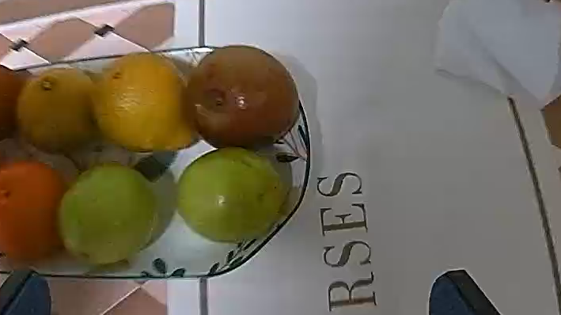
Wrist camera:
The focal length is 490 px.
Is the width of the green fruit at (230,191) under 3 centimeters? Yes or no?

no

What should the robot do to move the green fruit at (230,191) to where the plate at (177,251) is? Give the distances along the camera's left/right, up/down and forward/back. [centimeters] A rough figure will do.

3 centimeters left, 4 centimeters down, 3 centimeters forward

